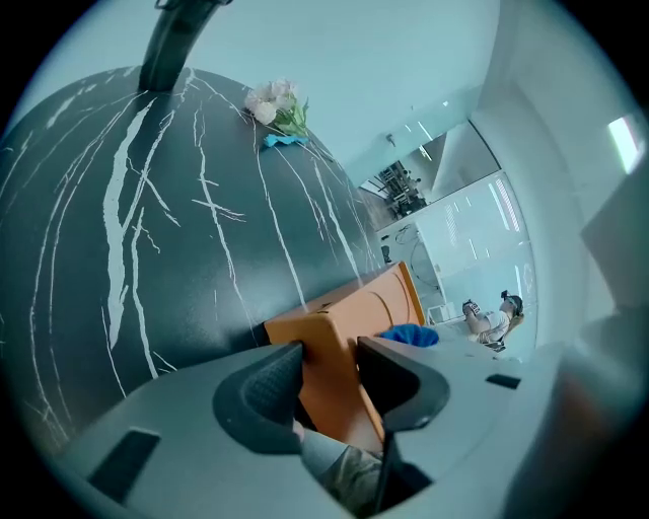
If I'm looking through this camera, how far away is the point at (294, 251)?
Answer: 0.194 m
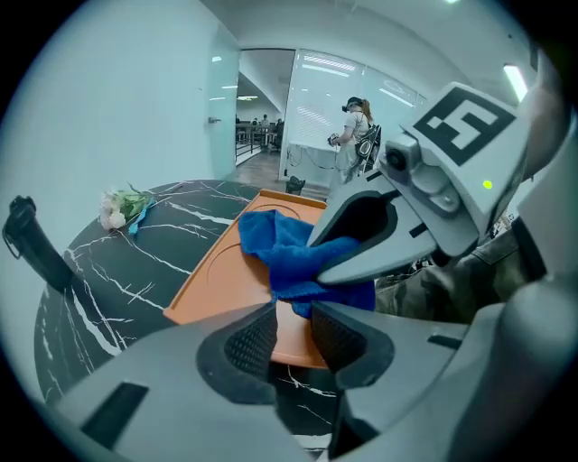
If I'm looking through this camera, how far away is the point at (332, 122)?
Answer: 1.895 m
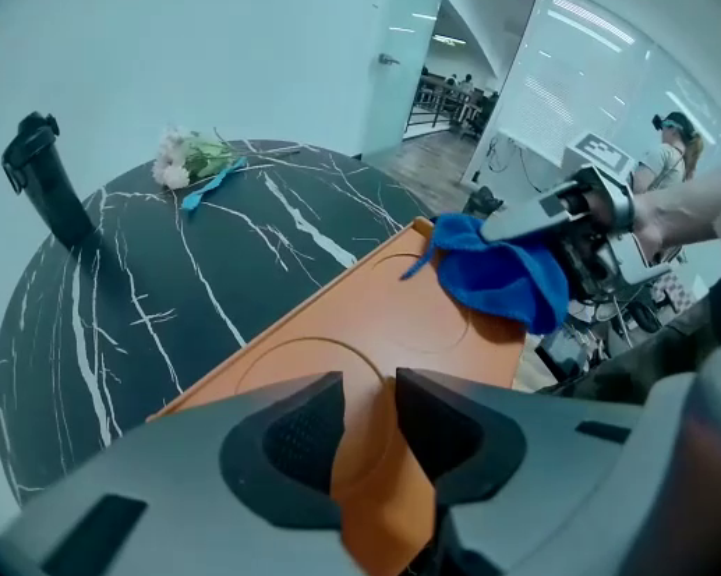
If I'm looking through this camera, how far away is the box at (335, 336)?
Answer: 0.123 m
